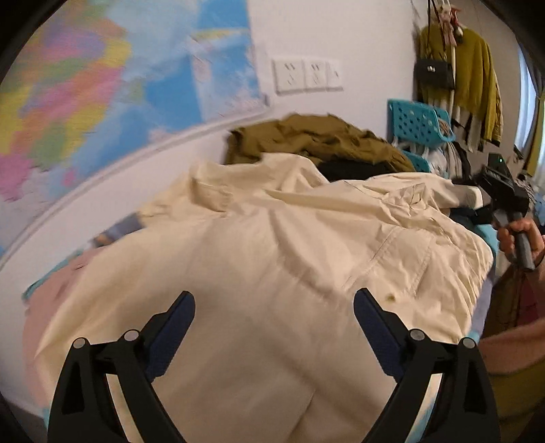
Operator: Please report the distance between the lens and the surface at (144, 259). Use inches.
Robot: 10.4 in
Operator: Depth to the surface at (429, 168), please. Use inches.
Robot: 24.2 in
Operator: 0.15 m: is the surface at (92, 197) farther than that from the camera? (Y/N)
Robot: Y
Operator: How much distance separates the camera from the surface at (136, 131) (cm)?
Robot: 28.6 cm
